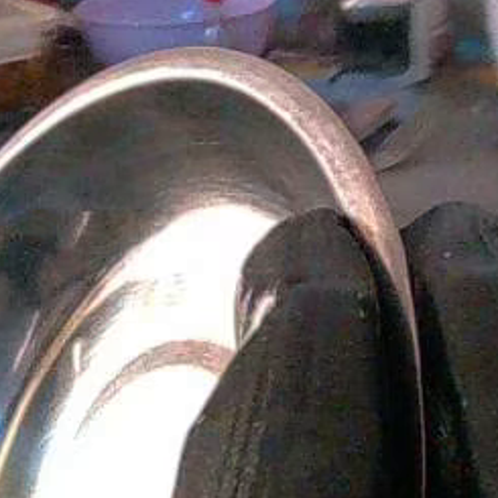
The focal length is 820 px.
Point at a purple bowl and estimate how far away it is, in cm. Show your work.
Location: (175, 23)
Opposite edges: (83, 28), (275, 15)
Size in the image = sqrt((275 - 83)^2 + (28 - 15)^2) = 192 px
Physical size: about 12.9 cm
Depth = focal length * physical size / size in the image = 820 * 12.9 / 192 = 55.1 cm
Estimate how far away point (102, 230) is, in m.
0.175
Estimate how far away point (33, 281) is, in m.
0.180
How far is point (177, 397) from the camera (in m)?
0.158
